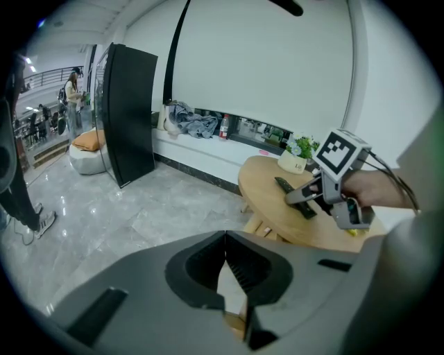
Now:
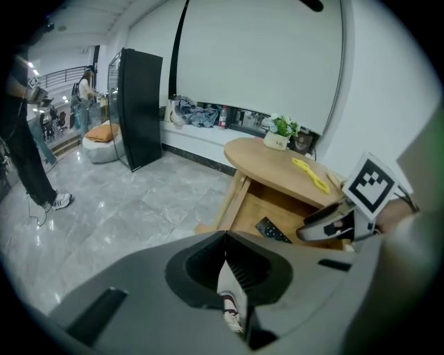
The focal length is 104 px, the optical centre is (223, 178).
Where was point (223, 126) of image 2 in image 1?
[224, 137]
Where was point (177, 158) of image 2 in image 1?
[171, 171]
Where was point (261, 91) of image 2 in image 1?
[268, 99]
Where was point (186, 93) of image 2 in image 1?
[182, 98]
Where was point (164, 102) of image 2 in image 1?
[158, 107]
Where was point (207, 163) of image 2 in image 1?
[205, 178]
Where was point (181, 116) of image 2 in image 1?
[176, 124]
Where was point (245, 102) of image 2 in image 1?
[249, 110]
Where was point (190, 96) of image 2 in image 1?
[187, 102]
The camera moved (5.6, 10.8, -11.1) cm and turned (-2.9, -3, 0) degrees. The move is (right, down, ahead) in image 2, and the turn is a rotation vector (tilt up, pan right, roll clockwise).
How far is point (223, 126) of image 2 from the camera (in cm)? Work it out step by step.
Match in image 1: (224, 137)
Lens distortion: small
With the camera's turn undone = (224, 137) rotated by (2.9, 3, 0) degrees = (230, 131)
Parallax in x = 230 - 223 = 7 px, too small to triangulate
Depth by eye ≈ 96.4 cm
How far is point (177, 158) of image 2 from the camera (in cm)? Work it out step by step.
Match in image 1: (171, 171)
Lens distortion: small
With the camera's turn undone = (171, 171) rotated by (2.9, 3, 0) degrees = (177, 166)
Parallax in y = 166 - 158 = 8 px, too small to triangulate
Depth by eye ≈ 117.3 cm
